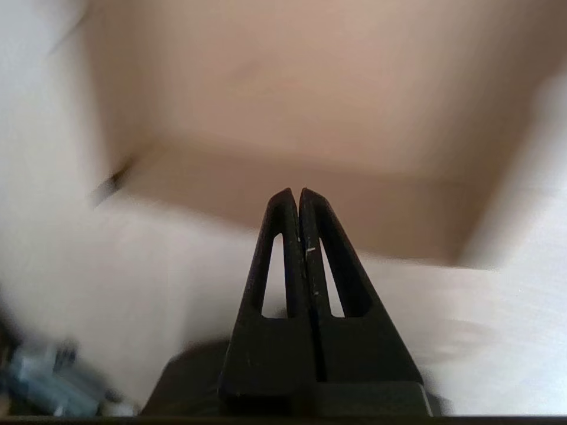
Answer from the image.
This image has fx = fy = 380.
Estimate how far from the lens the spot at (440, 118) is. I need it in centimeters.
Close to 38.2 cm.
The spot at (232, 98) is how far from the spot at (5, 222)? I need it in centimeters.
~44.9 cm
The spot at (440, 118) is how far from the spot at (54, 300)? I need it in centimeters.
I'd say 71.9 cm.
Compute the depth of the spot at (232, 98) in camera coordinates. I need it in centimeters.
40.2 cm.
